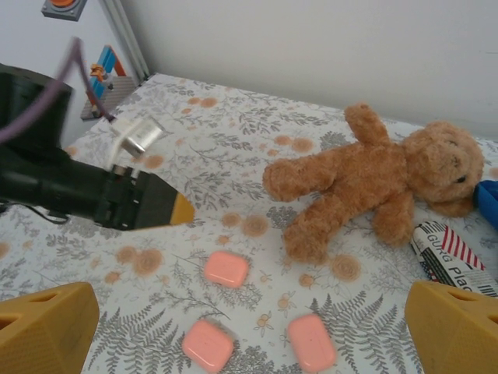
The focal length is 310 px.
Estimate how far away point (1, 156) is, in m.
0.27
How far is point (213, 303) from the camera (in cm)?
41.3
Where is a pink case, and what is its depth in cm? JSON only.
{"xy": [312, 344], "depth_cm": 34.6}
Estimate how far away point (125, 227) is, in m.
0.32
